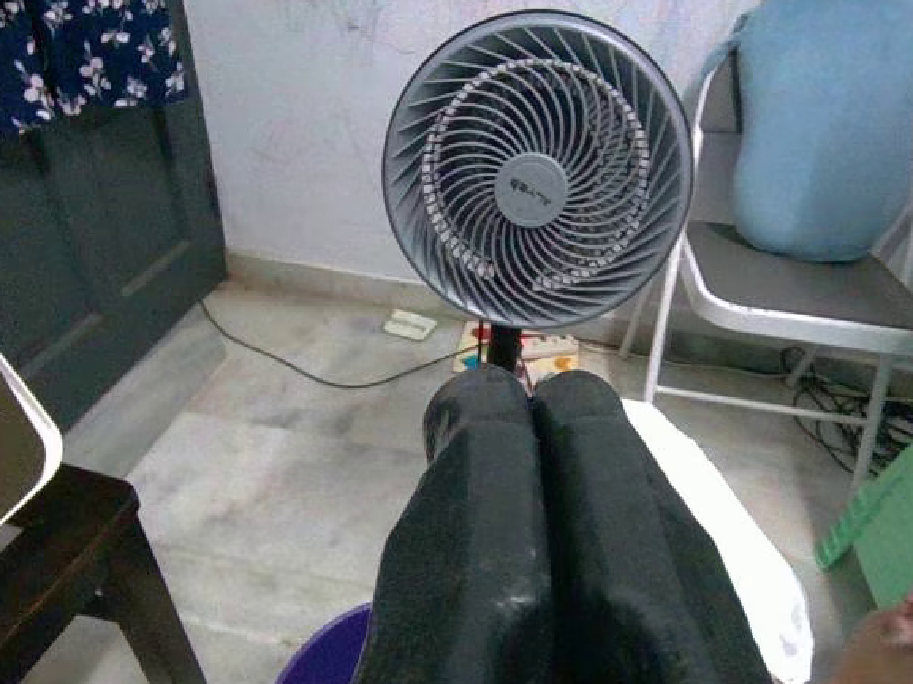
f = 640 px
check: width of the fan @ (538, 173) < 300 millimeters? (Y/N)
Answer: Y
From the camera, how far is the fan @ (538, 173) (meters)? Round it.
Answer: 0.52
